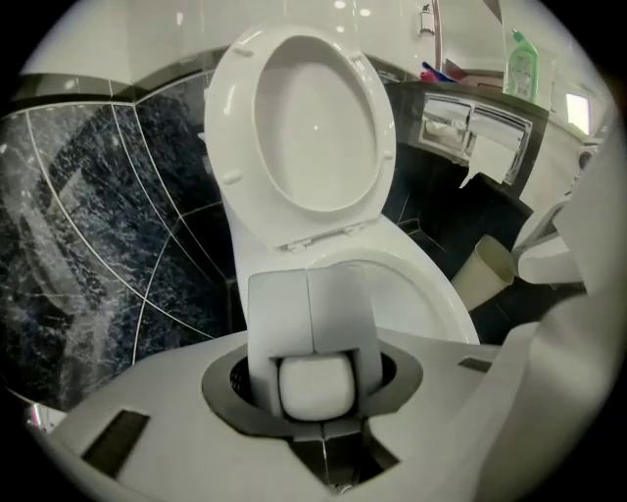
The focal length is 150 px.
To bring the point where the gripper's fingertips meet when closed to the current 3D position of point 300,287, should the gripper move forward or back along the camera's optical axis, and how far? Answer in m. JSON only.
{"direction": "back", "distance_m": 0.028}

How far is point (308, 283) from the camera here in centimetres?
8.3

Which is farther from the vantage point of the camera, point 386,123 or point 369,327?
point 386,123

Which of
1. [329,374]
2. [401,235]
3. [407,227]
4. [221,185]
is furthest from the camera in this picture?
[407,227]

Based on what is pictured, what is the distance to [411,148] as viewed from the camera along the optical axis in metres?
0.564

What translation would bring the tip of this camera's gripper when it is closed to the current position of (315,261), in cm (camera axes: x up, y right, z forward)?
(2.7, 0.2, 20.0)

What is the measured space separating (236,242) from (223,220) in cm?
22.6

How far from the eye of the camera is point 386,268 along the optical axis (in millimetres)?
332

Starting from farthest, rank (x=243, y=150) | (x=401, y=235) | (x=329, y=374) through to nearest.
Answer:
1. (x=401, y=235)
2. (x=243, y=150)
3. (x=329, y=374)

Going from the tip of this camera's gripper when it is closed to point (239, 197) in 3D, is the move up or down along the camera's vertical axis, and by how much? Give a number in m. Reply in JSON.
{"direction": "up", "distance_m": 0.134}

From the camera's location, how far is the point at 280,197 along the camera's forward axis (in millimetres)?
216

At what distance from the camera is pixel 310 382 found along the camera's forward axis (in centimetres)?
6.2

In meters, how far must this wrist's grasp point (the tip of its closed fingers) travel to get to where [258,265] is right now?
0.229

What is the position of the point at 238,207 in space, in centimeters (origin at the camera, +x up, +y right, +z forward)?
(6.7, -11.7, 22.0)

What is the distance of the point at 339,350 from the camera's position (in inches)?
2.67

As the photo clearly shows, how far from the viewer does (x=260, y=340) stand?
7.0 centimetres

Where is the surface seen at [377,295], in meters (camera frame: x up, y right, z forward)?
(-0.127, 0.181, 0.373)

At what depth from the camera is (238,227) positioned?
0.364m

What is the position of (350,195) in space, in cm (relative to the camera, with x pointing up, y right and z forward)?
(10.4, 7.6, 27.4)

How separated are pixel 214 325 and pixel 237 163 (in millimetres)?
528

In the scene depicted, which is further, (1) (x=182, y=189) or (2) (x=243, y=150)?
(1) (x=182, y=189)

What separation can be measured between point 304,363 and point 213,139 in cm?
27.3

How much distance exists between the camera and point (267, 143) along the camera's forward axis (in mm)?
198

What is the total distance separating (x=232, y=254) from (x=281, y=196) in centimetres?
52.9

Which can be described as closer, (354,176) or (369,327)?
(369,327)

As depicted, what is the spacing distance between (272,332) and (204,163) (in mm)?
519

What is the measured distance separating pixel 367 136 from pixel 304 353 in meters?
0.333
